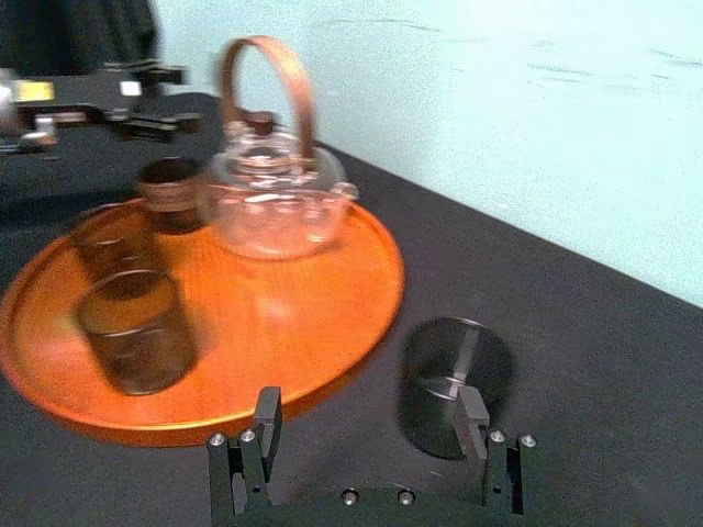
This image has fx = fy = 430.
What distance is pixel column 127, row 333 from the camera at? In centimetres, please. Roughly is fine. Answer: 25 centimetres
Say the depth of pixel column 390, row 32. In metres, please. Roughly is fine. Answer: 0.51 metres
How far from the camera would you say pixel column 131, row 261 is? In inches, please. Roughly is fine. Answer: 14 inches
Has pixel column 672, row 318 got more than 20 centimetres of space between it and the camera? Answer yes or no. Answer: Yes
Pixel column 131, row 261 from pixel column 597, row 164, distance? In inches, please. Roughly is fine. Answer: 17 inches
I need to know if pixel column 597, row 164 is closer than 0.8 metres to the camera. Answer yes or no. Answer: Yes
